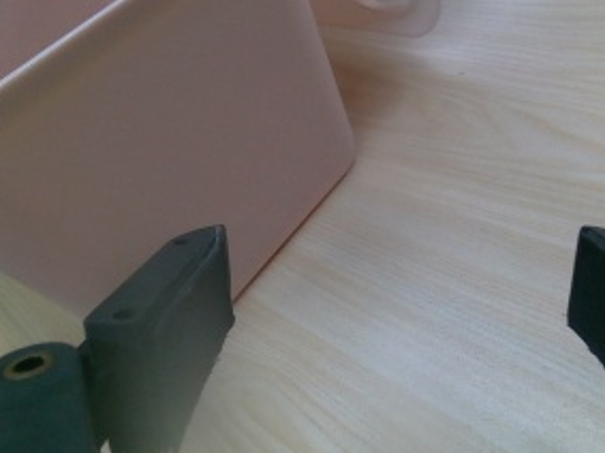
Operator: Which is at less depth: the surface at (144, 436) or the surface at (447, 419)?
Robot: The surface at (144, 436).
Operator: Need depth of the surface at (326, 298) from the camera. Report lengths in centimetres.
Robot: Roughly 20.6cm.
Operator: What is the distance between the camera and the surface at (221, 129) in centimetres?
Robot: Roughly 17.7cm.
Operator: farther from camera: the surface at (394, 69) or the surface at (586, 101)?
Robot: The surface at (394, 69).
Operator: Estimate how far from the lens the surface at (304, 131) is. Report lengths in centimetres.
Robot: Roughly 20.9cm.
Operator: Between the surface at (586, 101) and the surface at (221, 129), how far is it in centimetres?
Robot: Roughly 17.7cm.
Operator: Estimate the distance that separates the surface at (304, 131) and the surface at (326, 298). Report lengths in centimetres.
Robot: Roughly 7.5cm.
